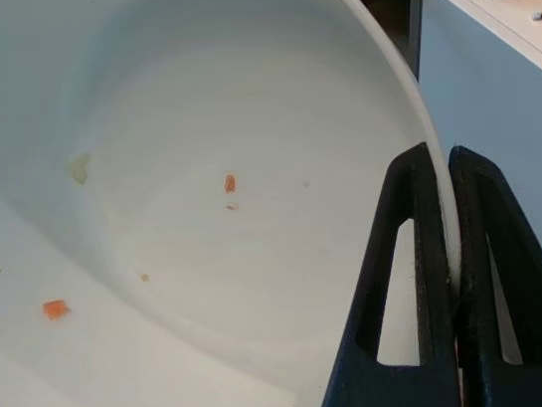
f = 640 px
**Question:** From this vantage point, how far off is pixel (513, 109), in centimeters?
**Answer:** 63.6 cm

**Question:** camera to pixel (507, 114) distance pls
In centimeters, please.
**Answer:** 64.7 cm

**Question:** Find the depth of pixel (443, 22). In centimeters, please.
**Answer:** 68.2 cm

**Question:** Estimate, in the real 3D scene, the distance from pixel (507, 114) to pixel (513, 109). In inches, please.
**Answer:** 0.5 in

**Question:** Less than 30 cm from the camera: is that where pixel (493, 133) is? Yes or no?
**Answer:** No

